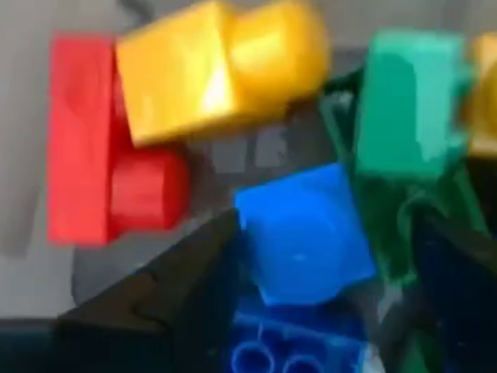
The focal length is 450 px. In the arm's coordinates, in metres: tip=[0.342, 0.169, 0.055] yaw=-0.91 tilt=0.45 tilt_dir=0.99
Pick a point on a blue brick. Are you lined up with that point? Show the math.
Blue brick: pixel (302, 234)
Spot straight below the gripper: (325, 224)
Gap right in the picture ≈ -0.005 m
Gap up in the picture ≈ -0.001 m
Picture right, in the arm's axes = (cos(yaw), sin(yaw)) = (cos(-0.91), sin(-0.91)) = (0.614, -0.790)
Picture up, in the arm's axes = (-sin(yaw), cos(yaw)) = (0.790, 0.614)
Move = gap right × picture right + gap up × picture up = -0.005 × (0.614, -0.790) + (-0.001) × (0.790, 0.614) = (-0.004, 0.003) m
Target = tip + move = (0.342, 0.169) + (-0.004, 0.003) = (0.338, 0.172) m
Length of the move = √((-0.004)² + 0.003²) = 0.005 m
Lined up (within 0.02 m)? 0.005 < 0.02, so yes
